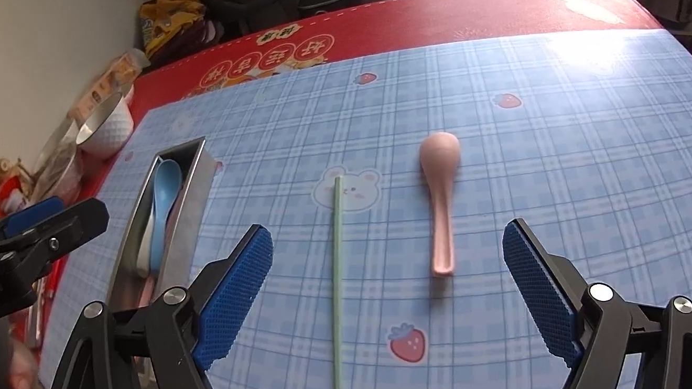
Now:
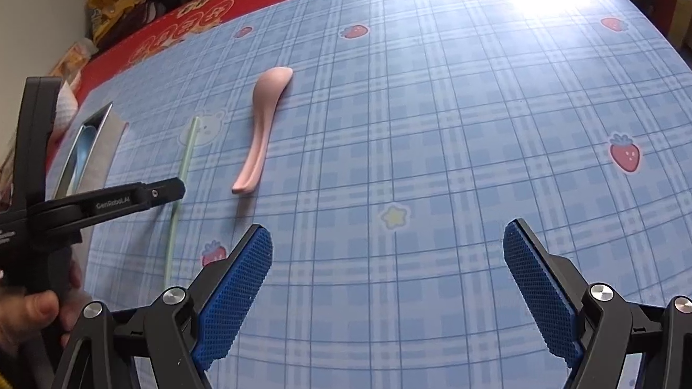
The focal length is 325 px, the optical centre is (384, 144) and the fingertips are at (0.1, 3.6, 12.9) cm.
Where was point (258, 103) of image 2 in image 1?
[435, 173]
